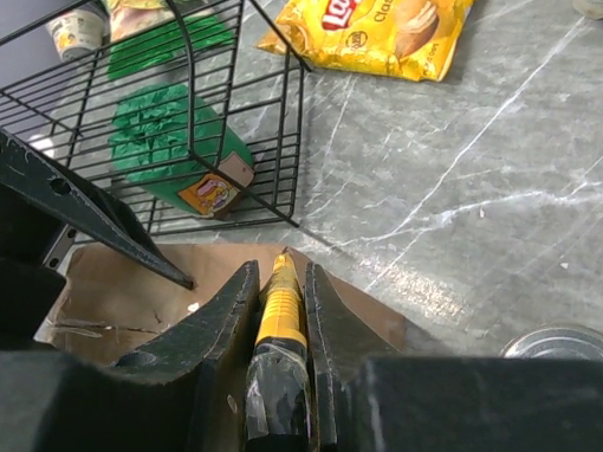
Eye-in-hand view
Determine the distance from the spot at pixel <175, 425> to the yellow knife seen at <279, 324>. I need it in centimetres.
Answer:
4.6
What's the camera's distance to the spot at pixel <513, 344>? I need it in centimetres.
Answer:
26.7
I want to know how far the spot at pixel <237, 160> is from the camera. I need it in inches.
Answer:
19.3
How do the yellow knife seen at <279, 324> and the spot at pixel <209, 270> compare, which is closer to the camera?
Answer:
yellow knife seen at <279, 324>
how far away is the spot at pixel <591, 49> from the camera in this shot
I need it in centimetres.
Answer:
40.2
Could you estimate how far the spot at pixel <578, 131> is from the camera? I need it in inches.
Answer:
15.2
